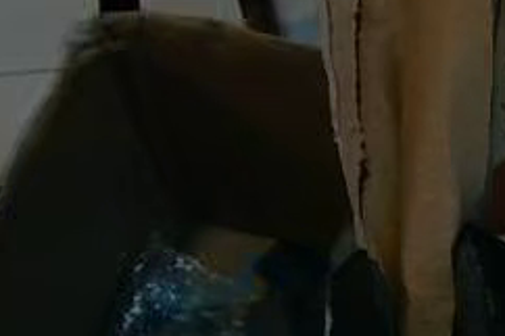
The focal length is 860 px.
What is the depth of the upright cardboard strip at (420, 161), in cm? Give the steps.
True size: about 2.2 cm
Opposite edges: (344, 167), (504, 155)
Size in pixels = sqrt((504 - 344)^2 + (167 - 155)^2) = 160 px
Depth = focal length * true size / size in pixels = 860 * 2.2 / 160 = 11.8 cm
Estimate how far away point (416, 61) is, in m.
0.117
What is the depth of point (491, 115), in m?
0.110
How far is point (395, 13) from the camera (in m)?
0.122
